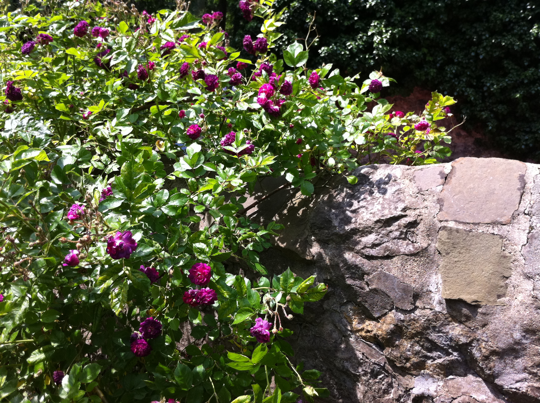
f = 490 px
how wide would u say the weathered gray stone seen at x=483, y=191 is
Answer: 22.0 centimetres
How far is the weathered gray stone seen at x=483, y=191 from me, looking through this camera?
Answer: 121.8 centimetres
